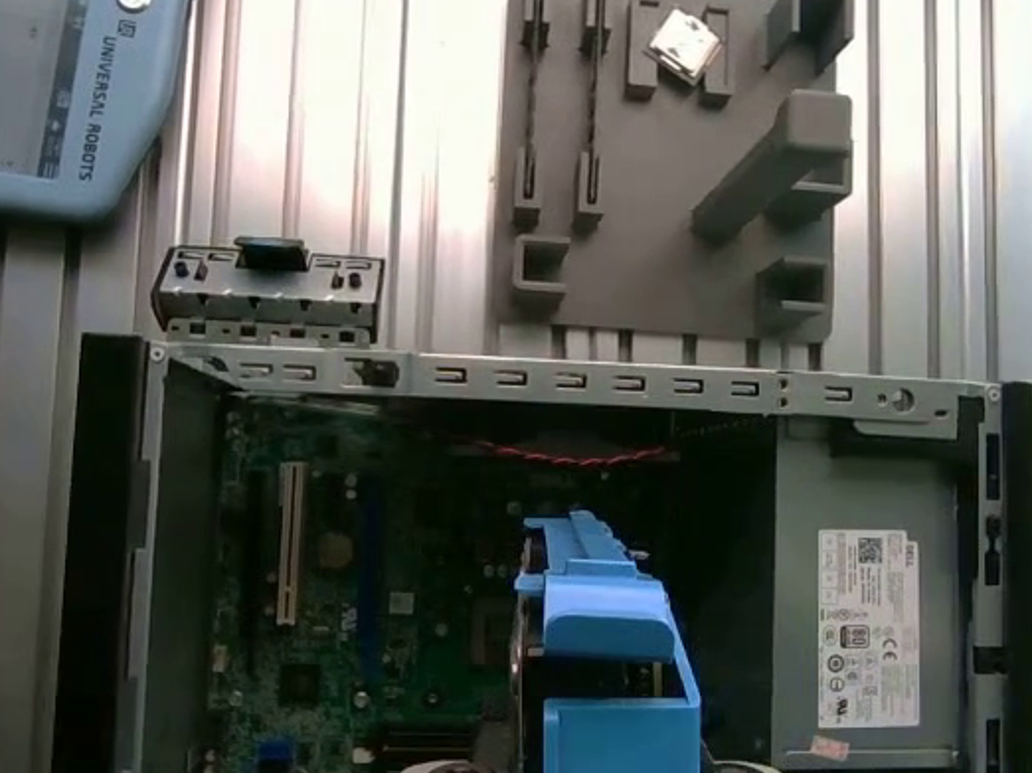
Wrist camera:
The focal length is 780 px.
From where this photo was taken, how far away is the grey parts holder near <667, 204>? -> 471 millimetres
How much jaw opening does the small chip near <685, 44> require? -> 34 millimetres
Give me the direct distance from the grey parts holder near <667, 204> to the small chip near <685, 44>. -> 95 millimetres
